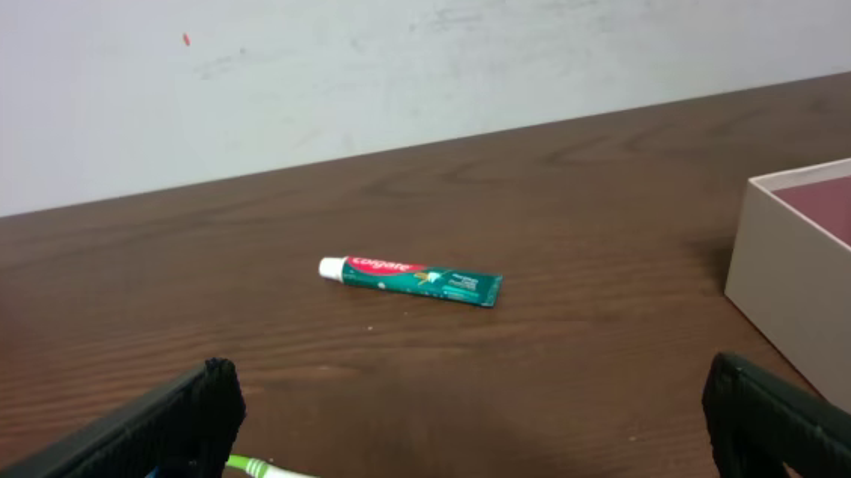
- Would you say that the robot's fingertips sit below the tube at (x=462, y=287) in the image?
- yes
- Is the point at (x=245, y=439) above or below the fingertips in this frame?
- below
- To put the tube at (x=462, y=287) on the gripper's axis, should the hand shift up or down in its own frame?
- down
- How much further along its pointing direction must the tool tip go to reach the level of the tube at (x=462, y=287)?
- 23.0 cm
